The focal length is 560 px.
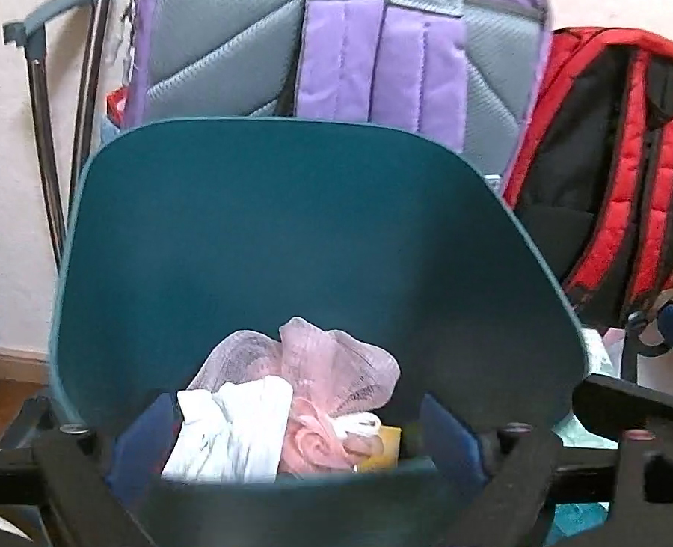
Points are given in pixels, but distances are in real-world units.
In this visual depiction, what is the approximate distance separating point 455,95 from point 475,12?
6.1cm

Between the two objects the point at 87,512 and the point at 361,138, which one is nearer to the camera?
the point at 87,512

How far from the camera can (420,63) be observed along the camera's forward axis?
1.113 ft

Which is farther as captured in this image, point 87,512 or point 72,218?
point 72,218

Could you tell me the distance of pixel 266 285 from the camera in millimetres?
389

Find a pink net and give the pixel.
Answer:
(334,358)

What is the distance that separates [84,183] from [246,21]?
155 millimetres

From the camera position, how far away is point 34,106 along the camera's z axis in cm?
45.1

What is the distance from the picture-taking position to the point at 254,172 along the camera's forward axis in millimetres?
340

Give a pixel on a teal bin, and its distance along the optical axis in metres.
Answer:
(304, 216), 0.365 metres

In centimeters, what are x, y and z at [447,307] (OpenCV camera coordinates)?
(7.0, 2.2, 34.7)

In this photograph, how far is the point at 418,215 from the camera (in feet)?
1.175

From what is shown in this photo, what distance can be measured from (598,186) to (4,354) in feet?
2.970

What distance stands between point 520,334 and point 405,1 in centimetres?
21.0

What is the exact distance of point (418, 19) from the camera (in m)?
0.325

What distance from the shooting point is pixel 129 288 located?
32.7 centimetres

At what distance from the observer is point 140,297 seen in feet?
1.120

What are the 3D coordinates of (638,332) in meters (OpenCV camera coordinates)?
(0.382, 0.075, 0.630)

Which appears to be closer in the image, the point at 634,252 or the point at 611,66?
the point at 611,66
